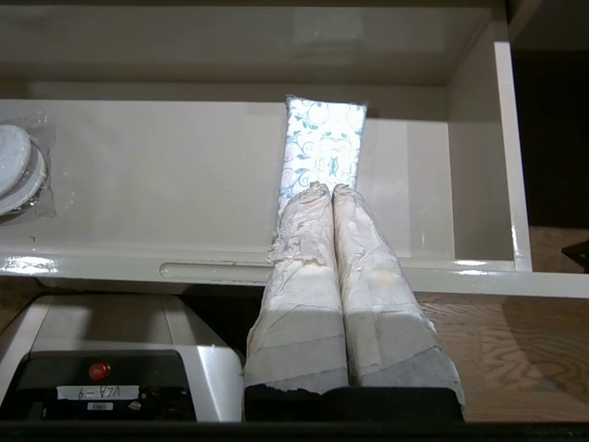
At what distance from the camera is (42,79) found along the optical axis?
1.930ft

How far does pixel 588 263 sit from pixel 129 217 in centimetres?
100.4

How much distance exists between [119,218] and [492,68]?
494 millimetres

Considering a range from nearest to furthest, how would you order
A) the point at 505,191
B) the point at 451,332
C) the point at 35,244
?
1. the point at 505,191
2. the point at 35,244
3. the point at 451,332

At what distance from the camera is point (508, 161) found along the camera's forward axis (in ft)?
1.249

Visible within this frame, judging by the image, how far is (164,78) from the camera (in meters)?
0.572

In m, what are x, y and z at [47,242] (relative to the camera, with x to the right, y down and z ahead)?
(-0.340, 0.030, 0.533)

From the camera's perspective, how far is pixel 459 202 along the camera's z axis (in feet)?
1.640

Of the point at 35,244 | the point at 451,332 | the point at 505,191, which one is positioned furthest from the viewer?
the point at 451,332

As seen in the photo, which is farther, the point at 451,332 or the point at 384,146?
the point at 451,332

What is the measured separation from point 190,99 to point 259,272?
1.231 ft

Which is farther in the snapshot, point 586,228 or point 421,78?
point 586,228

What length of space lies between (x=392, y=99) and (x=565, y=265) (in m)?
0.662

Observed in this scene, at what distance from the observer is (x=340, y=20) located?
436mm

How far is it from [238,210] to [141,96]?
23.3cm

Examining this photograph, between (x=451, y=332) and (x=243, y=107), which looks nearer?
(x=243, y=107)

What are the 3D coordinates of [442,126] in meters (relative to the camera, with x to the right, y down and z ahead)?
(0.209, -0.133, 0.553)

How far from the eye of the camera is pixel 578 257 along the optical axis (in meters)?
0.915

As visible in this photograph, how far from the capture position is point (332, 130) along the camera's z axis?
517mm

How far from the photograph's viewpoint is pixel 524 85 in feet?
3.367

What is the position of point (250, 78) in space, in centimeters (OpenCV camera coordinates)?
(-6.4, -20.5, 56.3)

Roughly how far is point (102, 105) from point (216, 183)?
21.5cm

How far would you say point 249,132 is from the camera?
0.562 metres
